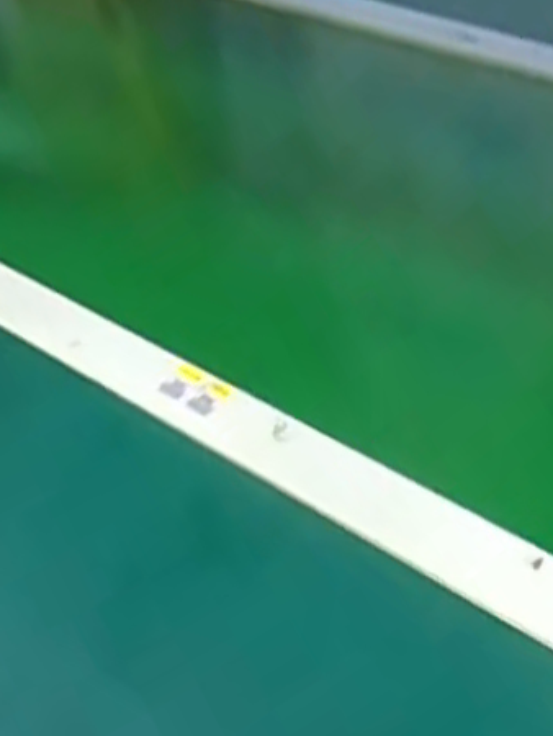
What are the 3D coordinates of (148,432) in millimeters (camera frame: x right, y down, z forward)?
(-65, 33, 537)

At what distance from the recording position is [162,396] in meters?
0.566

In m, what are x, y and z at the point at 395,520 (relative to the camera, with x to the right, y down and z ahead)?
(0.054, 0.071, 0.499)

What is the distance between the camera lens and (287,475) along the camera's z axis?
52.7 cm

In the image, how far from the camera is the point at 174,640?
46.3 cm

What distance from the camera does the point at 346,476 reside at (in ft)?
1.704

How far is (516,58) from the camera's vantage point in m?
0.841

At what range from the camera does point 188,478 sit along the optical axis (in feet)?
1.687

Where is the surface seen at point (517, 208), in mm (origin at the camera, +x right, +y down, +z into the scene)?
(416, -273, 1908)

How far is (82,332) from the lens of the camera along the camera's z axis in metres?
0.593

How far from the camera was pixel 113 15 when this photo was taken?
112.0cm

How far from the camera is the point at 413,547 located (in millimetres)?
491
